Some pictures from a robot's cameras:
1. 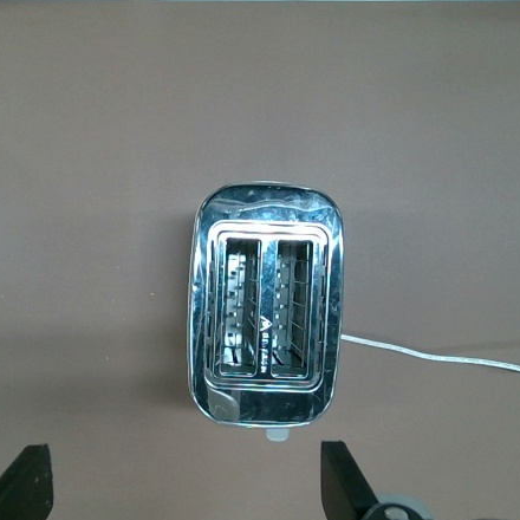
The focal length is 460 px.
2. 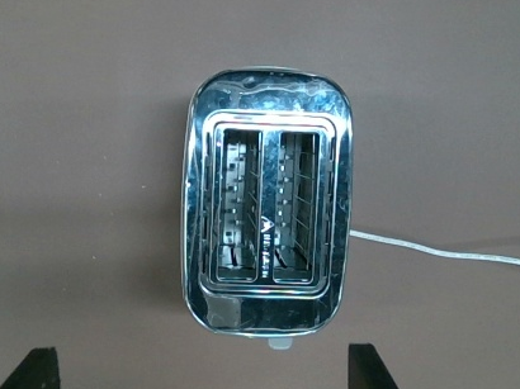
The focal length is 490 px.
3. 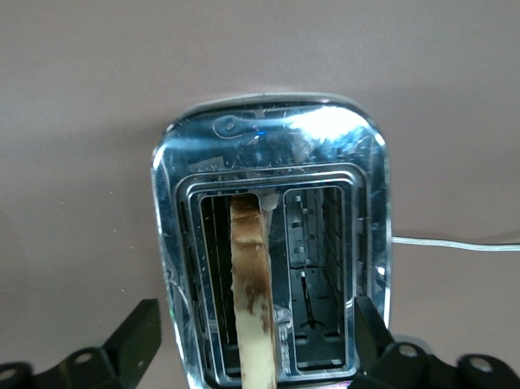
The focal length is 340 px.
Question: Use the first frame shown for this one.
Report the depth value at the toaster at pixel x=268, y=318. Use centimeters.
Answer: about 46.4 centimetres

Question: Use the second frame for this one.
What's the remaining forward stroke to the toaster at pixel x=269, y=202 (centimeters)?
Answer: about 28.7 centimetres

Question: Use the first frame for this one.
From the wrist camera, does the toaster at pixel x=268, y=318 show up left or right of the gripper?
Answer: right

